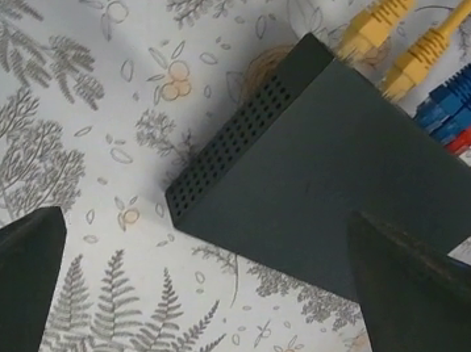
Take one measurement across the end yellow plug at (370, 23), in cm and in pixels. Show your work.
Physical size ≈ 1.6 cm
Opposite edges: (360, 13), (386, 39)
Size in pixels = √((386 − 360)² + (39 − 13)²) = 37 px
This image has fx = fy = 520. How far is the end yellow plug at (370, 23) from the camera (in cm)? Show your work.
Depth = focal length × physical size ÷ size in pixels = 520 × 1.6 ÷ 37 = 22.5 cm
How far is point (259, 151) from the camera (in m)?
0.214
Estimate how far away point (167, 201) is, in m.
0.241
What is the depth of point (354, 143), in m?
0.229
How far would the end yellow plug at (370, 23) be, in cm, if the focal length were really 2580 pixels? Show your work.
Depth = focal length × physical size ÷ size in pixels = 2580 × 1.6 ÷ 37 = 111.6 cm
